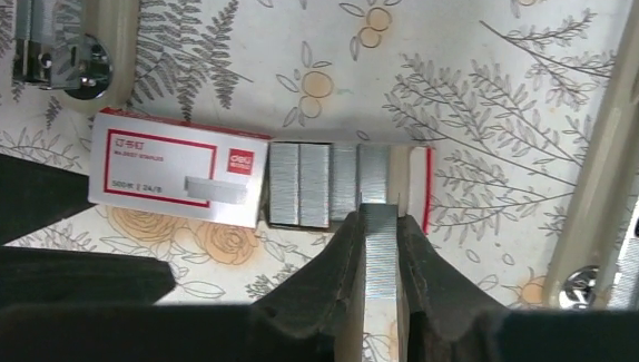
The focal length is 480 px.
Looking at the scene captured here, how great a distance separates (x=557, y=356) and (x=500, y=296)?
0.194 meters

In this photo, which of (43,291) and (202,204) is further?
(202,204)

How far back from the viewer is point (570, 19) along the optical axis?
0.173 m

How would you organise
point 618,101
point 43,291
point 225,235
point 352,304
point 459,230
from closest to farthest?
point 352,304, point 43,291, point 618,101, point 459,230, point 225,235

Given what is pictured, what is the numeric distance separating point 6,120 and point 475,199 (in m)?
0.215

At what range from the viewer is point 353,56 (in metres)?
0.196

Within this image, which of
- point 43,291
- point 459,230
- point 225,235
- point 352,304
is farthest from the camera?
point 225,235

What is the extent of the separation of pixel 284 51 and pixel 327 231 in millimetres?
77

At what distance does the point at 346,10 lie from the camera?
0.629 feet

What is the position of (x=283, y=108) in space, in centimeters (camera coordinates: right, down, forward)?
(-1.5, -3.1, 20.8)

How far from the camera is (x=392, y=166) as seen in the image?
0.201 m

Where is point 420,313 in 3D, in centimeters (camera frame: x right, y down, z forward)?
(1.6, 2.1, 7.6)

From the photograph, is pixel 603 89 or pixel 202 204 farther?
pixel 202 204

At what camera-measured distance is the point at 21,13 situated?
0.185 m

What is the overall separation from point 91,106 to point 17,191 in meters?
0.044

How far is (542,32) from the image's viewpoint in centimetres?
17.7

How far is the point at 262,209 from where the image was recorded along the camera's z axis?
0.696ft

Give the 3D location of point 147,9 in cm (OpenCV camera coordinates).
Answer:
(-7.1, -7.2, 21.0)

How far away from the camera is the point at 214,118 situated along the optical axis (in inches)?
8.50

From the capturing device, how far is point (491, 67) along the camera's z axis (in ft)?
0.606

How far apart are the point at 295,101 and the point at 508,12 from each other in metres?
0.093

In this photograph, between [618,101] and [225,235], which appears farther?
[225,235]

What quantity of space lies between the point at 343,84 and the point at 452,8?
53 mm
